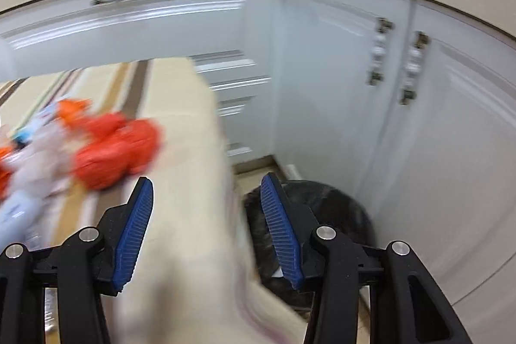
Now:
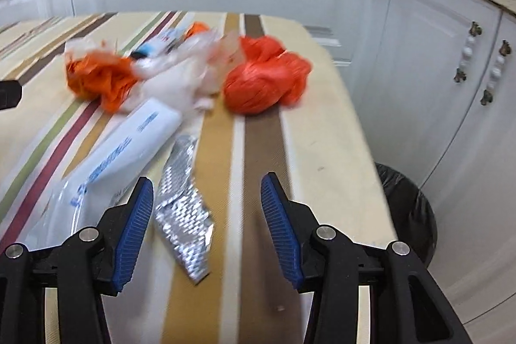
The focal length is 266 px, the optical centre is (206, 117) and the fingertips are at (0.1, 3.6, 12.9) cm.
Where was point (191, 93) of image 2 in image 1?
[49, 179]
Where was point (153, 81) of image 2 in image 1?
[18, 173]
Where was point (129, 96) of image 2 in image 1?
[7, 186]
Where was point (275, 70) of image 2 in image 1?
[108, 150]
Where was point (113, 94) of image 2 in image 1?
out of view
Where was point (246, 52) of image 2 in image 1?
[92, 131]
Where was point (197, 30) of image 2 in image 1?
[63, 108]
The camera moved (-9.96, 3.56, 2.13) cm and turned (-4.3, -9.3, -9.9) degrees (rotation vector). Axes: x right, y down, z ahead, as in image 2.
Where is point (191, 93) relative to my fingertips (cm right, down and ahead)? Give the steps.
In image 1: (49, 179)
Lens distortion: too large to triangulate
Depth by eye: about 18.0 cm
Right of the camera = (x - centre x) * depth / focal length = (191 - 206) * 18.0 / 266 = -1.0 cm
Down from the camera = (y - centre y) * depth / focal length = (93 - 117) * 18.0 / 266 = -1.6 cm
From the fingertips = (right, down, depth) - fingertips = (-1.0, -1.6, 18.0) - (0.1, 3.6, 12.9) = (-1.1, -5.2, 5.1) cm
Would the fingertips close on that exact spot? no
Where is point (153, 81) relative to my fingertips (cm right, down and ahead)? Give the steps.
In image 1: (18, 173)
Lens distortion: too large to triangulate
Depth by eye: about 19.3 cm
Right of the camera = (x - centre x) * depth / focal length = (153 - 206) * 19.3 / 266 = -3.8 cm
Down from the camera = (y - centre y) * depth / focal length = (81 - 117) * 19.3 / 266 = -2.6 cm
From the fingertips = (right, down, depth) - fingertips = (-3.8, -2.6, 19.3) - (0.1, 3.6, 12.9) = (-3.9, -6.2, 6.4) cm
Would the fingertips close on that exact spot? no
